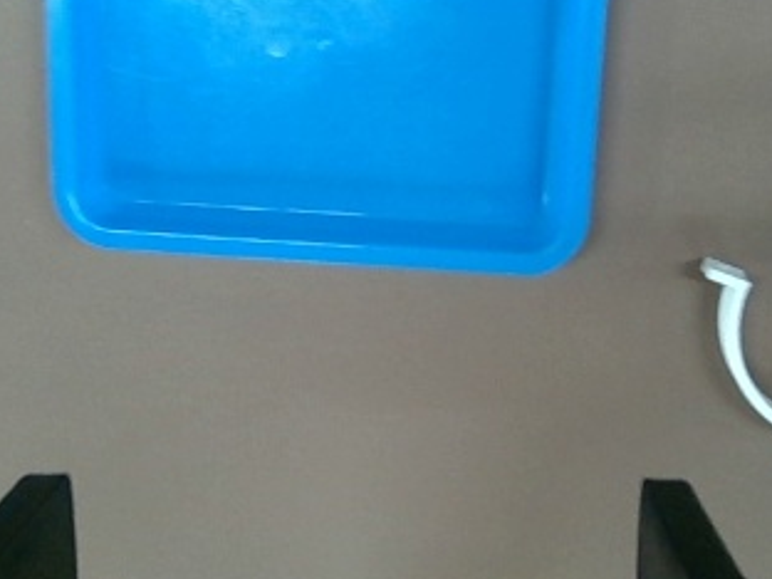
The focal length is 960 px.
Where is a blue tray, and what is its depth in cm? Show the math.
Position in the image: (327, 25)
Edges: (50, 32), (601, 51)
Apparent span = √((601 - 50)² + (51 - 32)²) = 551 px
Physical span ≈ 33.1 cm
Distance from the camera = focal length · physical span / apparent span = 960 · 33.1 / 551 = 57.7 cm
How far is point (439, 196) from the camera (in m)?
0.610
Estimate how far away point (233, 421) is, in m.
0.651
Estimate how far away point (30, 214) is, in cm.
63.1
